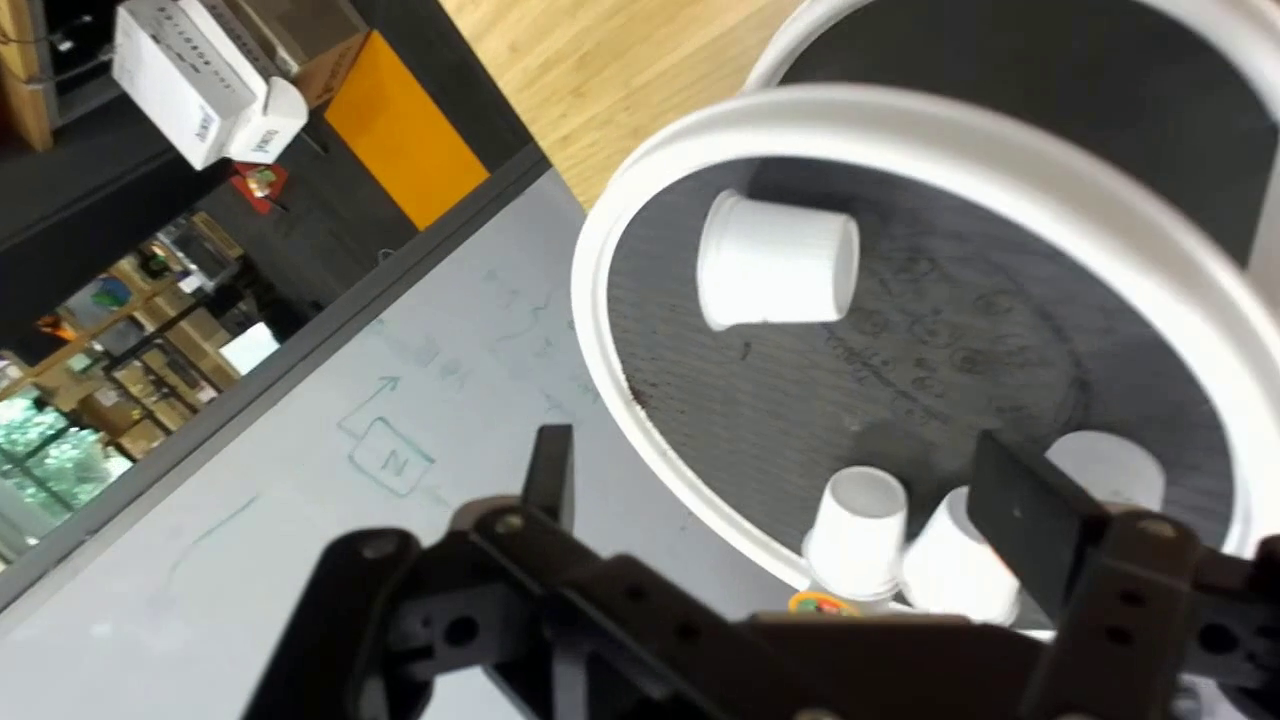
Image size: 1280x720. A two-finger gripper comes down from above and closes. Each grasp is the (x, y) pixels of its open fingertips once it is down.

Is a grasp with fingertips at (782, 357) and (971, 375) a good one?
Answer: No

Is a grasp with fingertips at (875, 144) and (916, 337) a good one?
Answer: No

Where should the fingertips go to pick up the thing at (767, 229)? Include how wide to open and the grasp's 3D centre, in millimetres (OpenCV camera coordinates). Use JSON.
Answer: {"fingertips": [[697, 164], [879, 323]], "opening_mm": 87, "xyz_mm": [54, -43, 265]}

